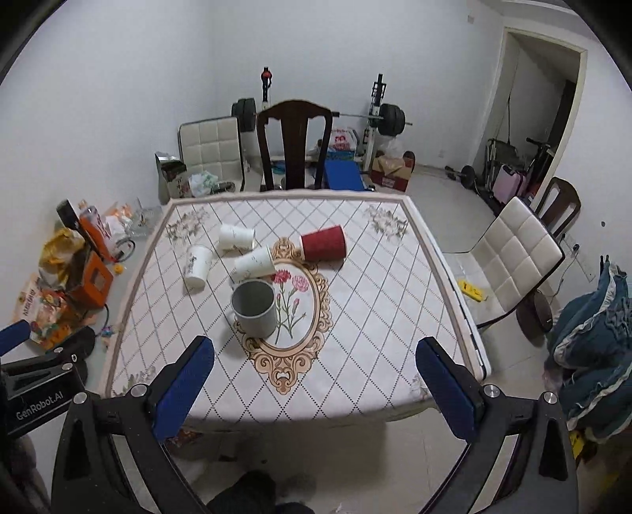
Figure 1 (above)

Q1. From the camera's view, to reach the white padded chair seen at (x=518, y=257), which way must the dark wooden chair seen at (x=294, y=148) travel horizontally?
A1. right

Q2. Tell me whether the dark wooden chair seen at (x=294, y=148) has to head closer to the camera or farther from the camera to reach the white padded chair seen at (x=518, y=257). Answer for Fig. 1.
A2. closer

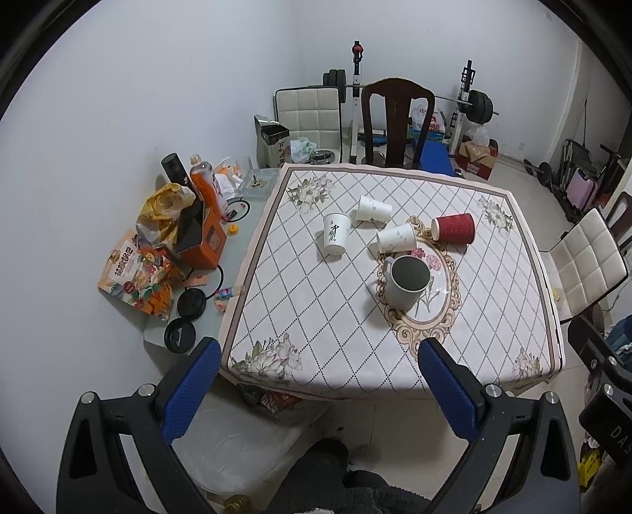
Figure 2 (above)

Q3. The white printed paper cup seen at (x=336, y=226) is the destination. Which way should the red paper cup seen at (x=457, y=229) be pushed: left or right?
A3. left

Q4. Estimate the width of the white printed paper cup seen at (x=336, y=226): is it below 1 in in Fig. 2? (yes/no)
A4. no

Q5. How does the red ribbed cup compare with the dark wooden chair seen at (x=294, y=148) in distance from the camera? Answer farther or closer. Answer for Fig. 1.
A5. closer

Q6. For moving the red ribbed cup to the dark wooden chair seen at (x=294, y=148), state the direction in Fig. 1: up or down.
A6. up

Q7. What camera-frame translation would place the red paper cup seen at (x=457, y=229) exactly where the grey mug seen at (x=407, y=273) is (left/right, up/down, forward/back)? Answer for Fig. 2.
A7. left 6.9 in; down 4.3 in; back 2.8 in

